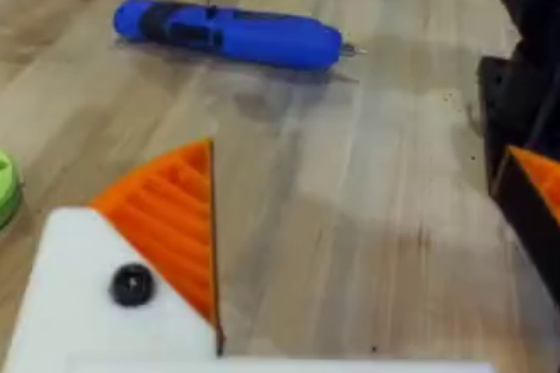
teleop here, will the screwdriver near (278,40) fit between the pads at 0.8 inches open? no
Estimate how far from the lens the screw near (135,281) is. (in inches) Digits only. 5.2
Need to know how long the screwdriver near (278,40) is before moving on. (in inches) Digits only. 9.2
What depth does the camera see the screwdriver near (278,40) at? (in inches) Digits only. 20.8
